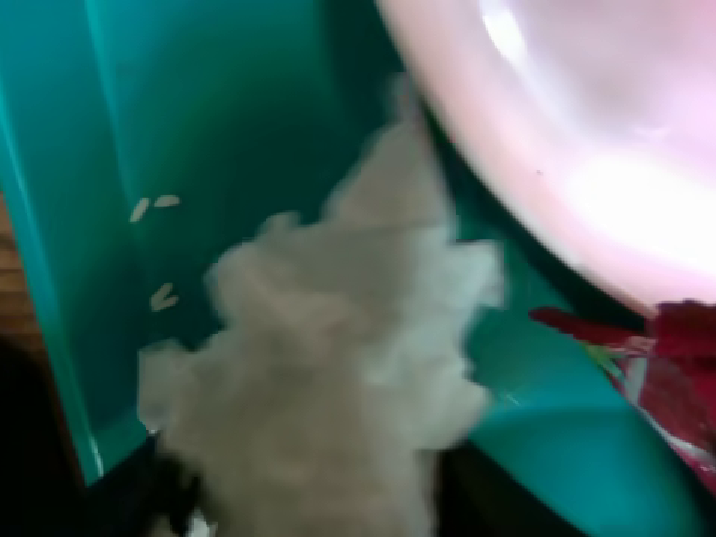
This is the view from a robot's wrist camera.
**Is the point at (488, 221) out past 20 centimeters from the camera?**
No.

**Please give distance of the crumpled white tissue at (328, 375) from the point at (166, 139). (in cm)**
~5.4 centimeters.

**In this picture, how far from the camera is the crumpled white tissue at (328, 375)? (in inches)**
~2.8 inches.

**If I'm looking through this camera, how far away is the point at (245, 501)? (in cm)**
~7.1 centimeters.

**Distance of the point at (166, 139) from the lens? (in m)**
~0.089 meters.

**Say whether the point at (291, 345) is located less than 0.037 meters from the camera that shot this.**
No.

